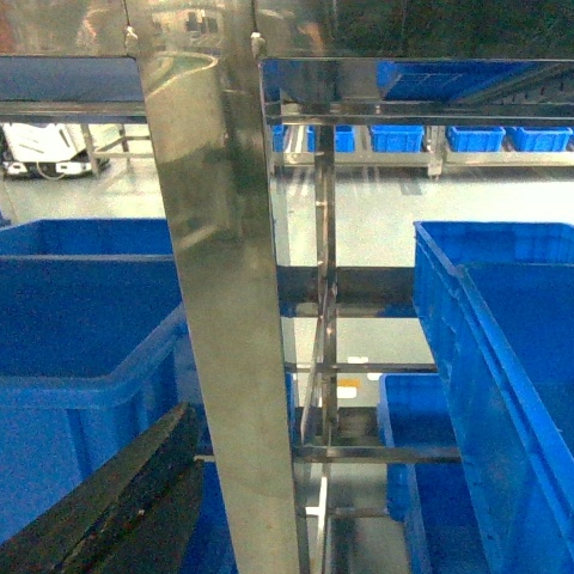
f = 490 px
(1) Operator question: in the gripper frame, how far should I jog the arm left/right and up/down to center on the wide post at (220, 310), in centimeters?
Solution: left 6.1, then down 2.8
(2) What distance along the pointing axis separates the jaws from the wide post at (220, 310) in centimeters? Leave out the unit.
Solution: 8.5
